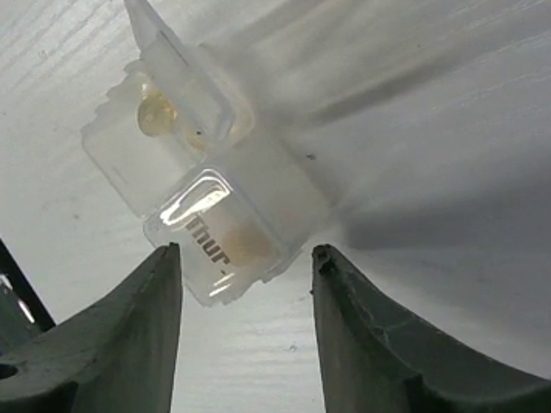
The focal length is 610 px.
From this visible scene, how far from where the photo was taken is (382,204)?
0.459 feet

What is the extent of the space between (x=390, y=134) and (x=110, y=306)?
68 mm

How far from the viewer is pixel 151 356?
0.101 metres

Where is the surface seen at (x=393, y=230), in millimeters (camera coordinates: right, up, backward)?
(27, -5, -142)

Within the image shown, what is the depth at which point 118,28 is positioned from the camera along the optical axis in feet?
0.519

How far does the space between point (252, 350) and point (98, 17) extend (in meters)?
0.111

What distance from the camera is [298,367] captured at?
0.186 m

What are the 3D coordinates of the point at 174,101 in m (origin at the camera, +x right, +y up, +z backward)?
(-0.023, 0.024, -0.139)

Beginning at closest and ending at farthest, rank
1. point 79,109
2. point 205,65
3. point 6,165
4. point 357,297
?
point 357,297, point 205,65, point 79,109, point 6,165

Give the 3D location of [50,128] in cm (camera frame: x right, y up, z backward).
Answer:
(-7.5, 2.6, -19.7)

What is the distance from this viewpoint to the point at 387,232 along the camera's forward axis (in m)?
0.143

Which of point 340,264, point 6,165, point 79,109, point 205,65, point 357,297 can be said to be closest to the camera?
point 357,297

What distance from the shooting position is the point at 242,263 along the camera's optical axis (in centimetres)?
14.1

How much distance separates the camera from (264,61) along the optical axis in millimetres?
139

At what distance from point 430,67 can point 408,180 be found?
0.086 ft

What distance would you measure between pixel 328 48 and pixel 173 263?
0.186ft

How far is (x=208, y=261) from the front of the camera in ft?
0.470

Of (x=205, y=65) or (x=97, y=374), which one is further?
(x=205, y=65)

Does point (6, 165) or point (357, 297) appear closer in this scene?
point (357, 297)

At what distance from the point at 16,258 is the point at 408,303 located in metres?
0.180

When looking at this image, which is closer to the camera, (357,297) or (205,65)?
(357,297)

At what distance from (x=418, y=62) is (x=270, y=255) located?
5.3cm

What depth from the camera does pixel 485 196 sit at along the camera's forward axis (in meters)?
0.125
